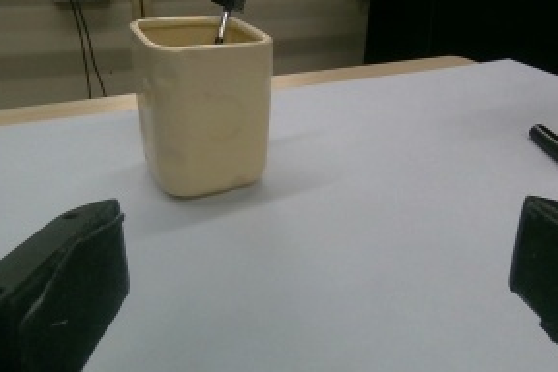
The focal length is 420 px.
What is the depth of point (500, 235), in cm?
28.9
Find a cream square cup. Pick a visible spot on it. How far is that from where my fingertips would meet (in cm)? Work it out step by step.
Where the fingertips would meet: at (313, 216), depth ≈ 11.4 cm
Cream square cup: at (204, 80), depth ≈ 25.4 cm
Forward = object depth − fingertip depth = 25.4 − 11.4 = 14.0 cm
Right of the fingertips ≈ -5.4 cm
Down from the fingertips ≈ -7.3 cm
Distance = √(forward² + right² + down²) = √(14.0² + (-5.4)² + (-7.3)²) = 16.7 cm
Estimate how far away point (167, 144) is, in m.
0.27
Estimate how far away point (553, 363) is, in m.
0.21
